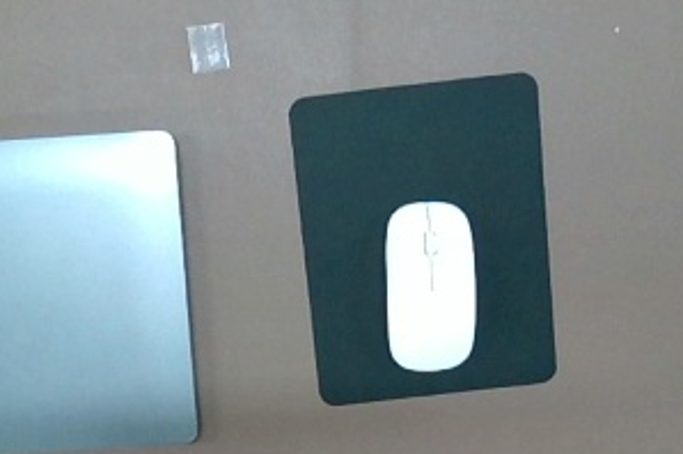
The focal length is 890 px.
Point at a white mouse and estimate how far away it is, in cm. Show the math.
Location: (427, 239)
Endpoints: (428, 202), (433, 369)
Span in pixels = √((433 - 428)² + (369 - 202)²) = 167 px
Real span ≈ 11.2 cm
Distance from the camera = focal length × real span / span in pixels = 890 × 11.2 / 167 = 59.7 cm
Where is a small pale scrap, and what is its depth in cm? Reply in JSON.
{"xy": [209, 40], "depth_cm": 57.2}
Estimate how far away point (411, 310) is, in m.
0.60
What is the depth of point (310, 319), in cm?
60.1
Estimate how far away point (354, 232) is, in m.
0.59
